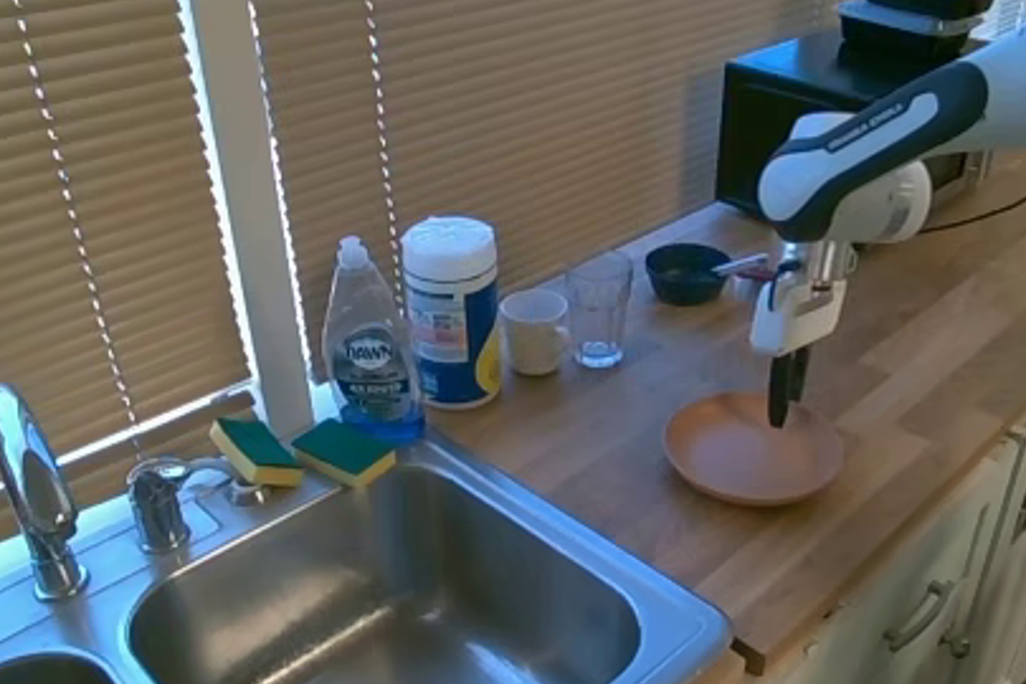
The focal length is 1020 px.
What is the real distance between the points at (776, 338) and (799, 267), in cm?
8.9
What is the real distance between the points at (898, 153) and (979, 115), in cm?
7.2
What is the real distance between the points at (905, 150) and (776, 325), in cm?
24.9
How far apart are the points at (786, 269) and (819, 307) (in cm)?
10.3
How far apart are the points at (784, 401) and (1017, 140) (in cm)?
40.3
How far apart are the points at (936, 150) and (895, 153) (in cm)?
3.2
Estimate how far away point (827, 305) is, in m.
1.169
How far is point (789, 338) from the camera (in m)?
1.081
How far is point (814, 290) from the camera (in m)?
1.107
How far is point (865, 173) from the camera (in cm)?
90.2
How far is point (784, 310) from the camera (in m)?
1.055
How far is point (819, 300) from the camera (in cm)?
115.0
